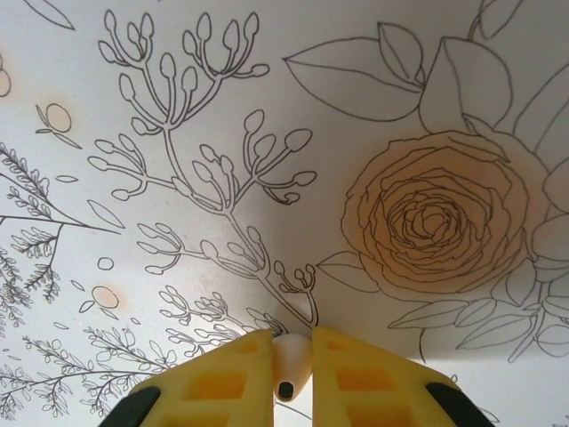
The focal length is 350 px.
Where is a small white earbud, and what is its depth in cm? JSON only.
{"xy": [292, 366], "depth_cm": 8.9}
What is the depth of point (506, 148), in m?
0.064
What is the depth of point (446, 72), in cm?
6.0
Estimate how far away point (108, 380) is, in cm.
12.7
